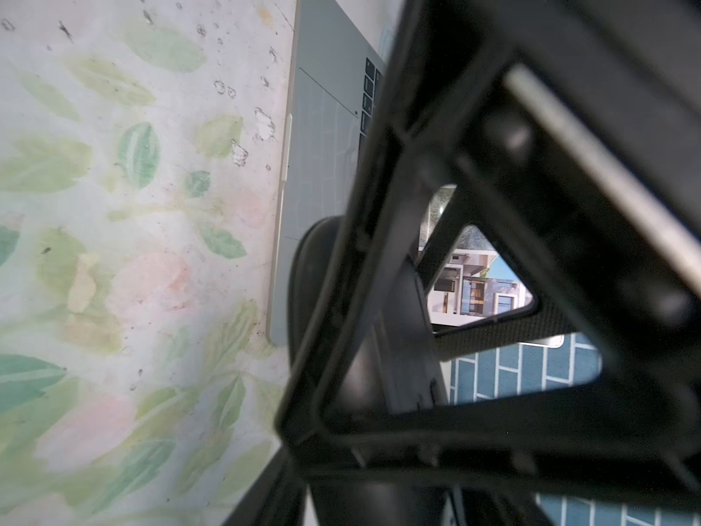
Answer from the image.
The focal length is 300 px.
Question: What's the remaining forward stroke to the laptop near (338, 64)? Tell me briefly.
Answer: The laptop near (338, 64): 11.6 inches.

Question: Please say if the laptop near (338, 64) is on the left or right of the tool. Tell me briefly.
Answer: Left!

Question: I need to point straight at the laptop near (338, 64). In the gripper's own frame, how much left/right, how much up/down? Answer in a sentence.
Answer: Go 1.6 inches to the left and 5.1 inches up.

